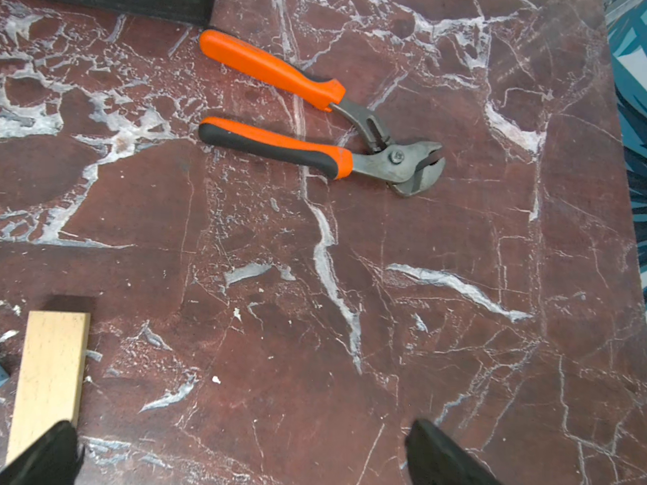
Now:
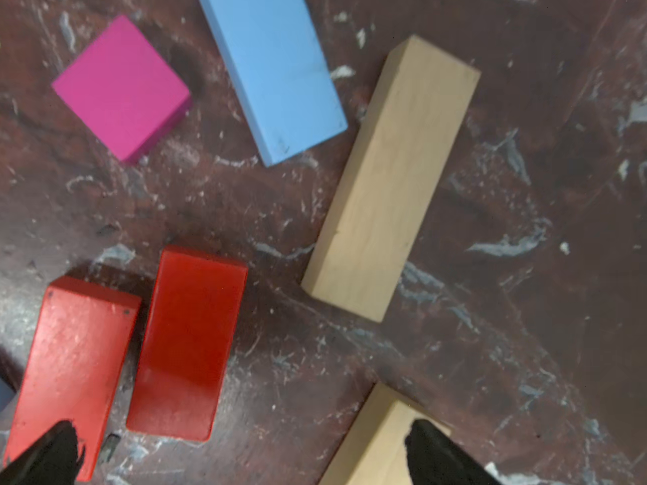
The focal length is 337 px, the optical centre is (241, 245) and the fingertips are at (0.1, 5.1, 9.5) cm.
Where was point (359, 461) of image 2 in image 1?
out of view
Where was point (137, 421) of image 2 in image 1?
out of view
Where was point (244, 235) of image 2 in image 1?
out of view
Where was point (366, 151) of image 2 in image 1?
[17, 389]
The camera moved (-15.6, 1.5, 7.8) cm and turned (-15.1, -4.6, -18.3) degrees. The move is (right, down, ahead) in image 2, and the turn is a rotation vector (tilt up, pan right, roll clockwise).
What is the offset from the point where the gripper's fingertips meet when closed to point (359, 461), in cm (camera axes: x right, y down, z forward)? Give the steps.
In image 1: out of view, so can't triangulate
Depth by eye ≈ 13.1 cm
Right of the camera ≈ 4.6 cm
Down from the camera ≈ 7.9 cm
From the fingertips = (right, down, depth) - fingertips = (4.6, 7.9, 13.1) - (0.1, 5.1, 9.5) = (4.5, 2.8, 3.6) cm
Between the fingers? no
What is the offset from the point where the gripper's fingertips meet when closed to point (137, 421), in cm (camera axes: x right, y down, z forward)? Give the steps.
In image 1: out of view, so can't triangulate
Depth by eye ≈ 11.7 cm
Right of the camera ≈ -3.6 cm
Down from the camera ≈ 5.7 cm
From the fingertips = (right, down, depth) - fingertips = (-3.6, 5.7, 11.7) - (0.1, 5.1, 9.5) = (-3.7, 0.6, 2.2) cm
Between the fingers? no
